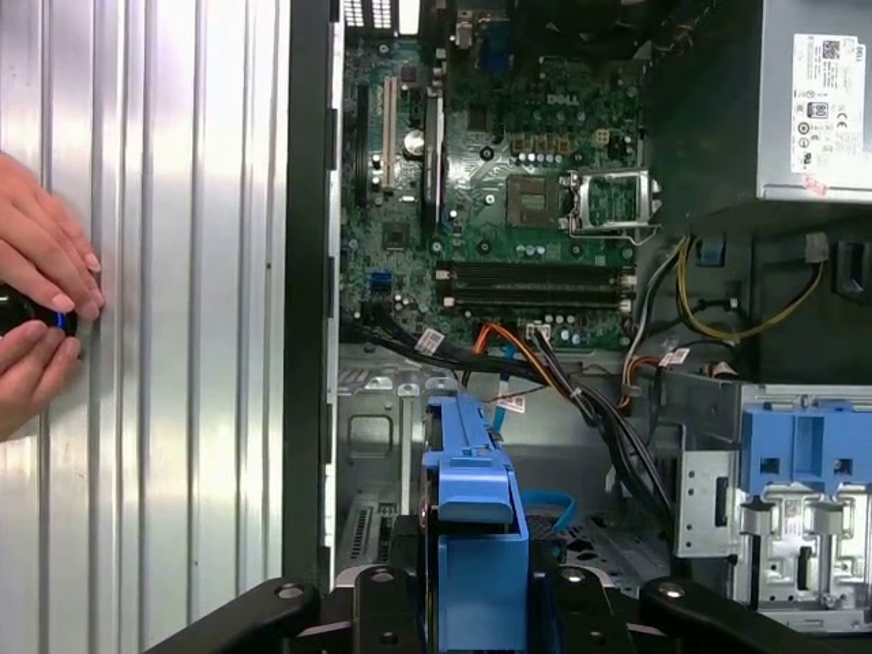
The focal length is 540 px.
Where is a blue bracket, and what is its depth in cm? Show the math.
Position in the image: (483, 555)
Edge pixels: (441, 526), (525, 519)
Size in the image = sqrt((525 - 441)**2 + (526 - 519)**2) = 84 px
True size ~ 2.0 cm
Depth = focal length * true size / size in the image = 540 * 2.0 / 84 = 12.9 cm
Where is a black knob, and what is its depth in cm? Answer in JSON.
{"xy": [29, 312], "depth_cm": 38.6}
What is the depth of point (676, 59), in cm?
39.4
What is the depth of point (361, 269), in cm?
42.8
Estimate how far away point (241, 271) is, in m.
0.443
